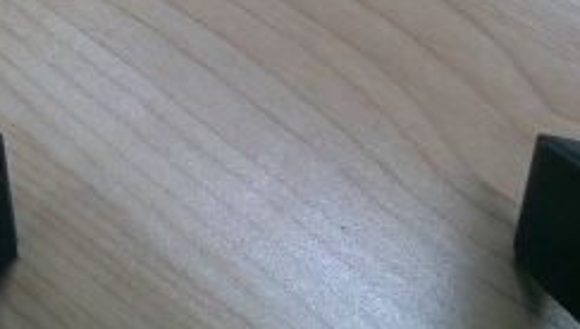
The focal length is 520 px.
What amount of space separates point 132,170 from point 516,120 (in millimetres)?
80

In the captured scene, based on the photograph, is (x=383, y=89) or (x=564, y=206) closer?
(x=564, y=206)

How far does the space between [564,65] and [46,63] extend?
0.114 metres

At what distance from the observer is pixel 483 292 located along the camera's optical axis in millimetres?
101

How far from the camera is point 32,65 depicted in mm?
106

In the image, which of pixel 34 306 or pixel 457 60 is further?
pixel 457 60

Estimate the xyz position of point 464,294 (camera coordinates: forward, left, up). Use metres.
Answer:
(0.100, -0.030, -0.023)

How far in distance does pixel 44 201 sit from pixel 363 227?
0.061m

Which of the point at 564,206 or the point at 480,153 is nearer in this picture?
the point at 564,206

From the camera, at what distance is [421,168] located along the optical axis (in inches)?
4.27

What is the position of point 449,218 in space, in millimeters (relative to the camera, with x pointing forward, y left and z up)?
(105, -30, -10)

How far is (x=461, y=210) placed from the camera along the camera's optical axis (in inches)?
4.17

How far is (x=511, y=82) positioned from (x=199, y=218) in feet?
0.242

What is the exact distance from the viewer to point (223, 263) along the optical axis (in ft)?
0.314

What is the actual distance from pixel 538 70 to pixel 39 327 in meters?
0.114

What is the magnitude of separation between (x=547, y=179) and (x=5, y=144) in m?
0.097

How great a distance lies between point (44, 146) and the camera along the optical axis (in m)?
0.099

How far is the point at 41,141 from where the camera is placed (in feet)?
0.326

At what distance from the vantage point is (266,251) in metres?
0.098

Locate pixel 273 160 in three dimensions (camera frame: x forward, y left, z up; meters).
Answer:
(0.105, 0.004, 0.001)

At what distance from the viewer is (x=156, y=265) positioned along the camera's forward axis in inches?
3.69
